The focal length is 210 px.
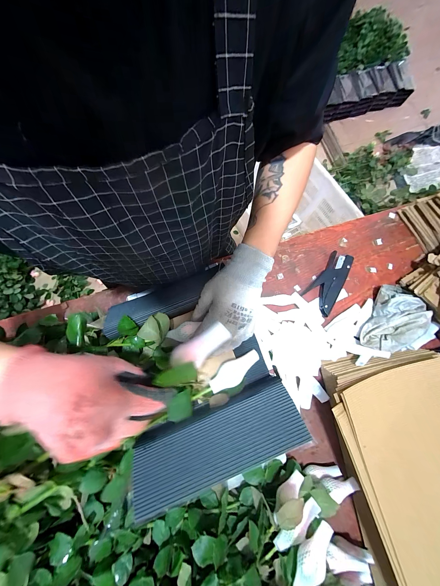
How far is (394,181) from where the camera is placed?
1.505 metres

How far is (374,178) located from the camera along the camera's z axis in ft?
4.948

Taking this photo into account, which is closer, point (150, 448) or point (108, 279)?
point (150, 448)

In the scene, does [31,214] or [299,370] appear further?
[299,370]

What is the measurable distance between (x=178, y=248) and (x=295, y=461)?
1.499 ft

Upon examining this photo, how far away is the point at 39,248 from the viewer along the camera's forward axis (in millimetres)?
207

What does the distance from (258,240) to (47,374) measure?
10.20 inches

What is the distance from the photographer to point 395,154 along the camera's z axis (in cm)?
153.5

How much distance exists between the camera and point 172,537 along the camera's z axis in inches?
13.75

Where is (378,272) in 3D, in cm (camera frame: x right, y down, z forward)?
(38.2, -4.9, 50.1)

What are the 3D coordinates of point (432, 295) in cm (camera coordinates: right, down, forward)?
(41.7, 0.6, 40.8)

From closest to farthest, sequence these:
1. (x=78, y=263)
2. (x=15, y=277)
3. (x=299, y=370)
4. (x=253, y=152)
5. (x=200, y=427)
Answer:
1. (x=253, y=152)
2. (x=78, y=263)
3. (x=200, y=427)
4. (x=299, y=370)
5. (x=15, y=277)

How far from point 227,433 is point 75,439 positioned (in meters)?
0.178

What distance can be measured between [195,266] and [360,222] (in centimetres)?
47.4

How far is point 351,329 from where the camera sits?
0.453m

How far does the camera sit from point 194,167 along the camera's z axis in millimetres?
177

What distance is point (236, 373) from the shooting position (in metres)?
0.306

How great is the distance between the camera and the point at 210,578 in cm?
29.9

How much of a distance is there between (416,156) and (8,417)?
8.356 ft

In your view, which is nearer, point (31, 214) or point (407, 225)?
point (31, 214)

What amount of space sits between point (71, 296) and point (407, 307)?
1596 millimetres

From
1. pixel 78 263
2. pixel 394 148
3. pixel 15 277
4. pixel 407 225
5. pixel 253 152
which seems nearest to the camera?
pixel 253 152

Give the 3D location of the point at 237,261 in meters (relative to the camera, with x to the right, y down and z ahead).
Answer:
(0.024, -0.041, 0.275)
